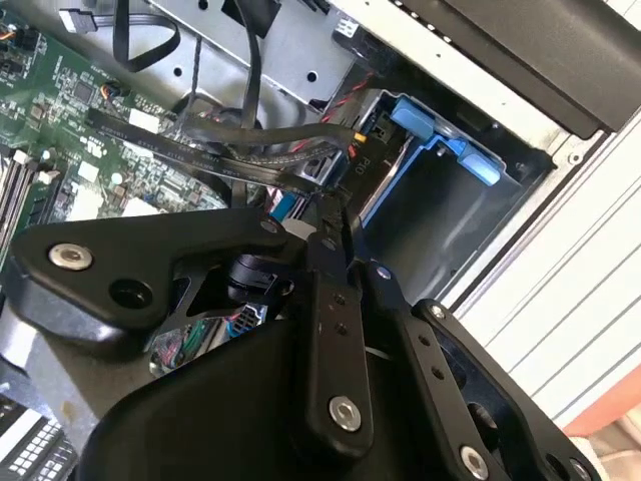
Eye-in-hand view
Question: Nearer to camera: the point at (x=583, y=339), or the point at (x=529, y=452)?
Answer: The point at (x=529, y=452), by the look of it.

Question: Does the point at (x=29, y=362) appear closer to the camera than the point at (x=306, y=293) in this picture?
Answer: yep

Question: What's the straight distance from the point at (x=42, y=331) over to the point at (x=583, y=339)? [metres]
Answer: Around 0.431 meters, point to point.

